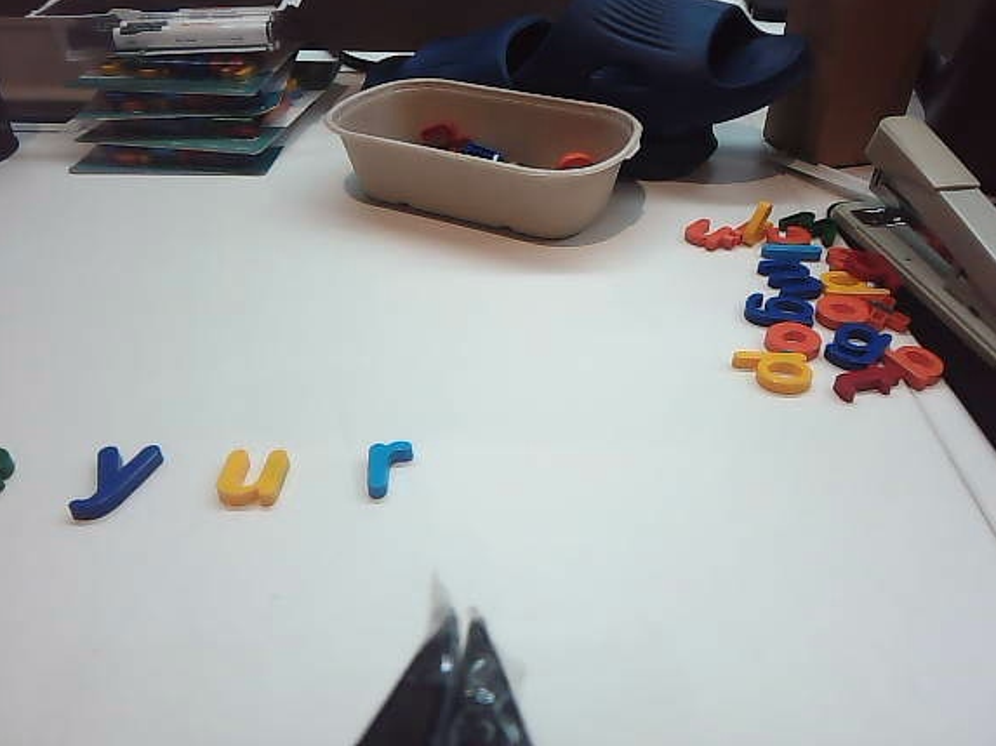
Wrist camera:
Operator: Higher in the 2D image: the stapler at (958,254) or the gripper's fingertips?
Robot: The stapler at (958,254).
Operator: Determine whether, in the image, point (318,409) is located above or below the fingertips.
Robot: Above.
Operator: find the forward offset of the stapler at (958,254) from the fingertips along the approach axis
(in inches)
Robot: 11.2 inches.
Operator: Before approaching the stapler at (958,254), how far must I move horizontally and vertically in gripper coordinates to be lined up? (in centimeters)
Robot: Right by 20.7 centimeters, down by 8.8 centimeters.
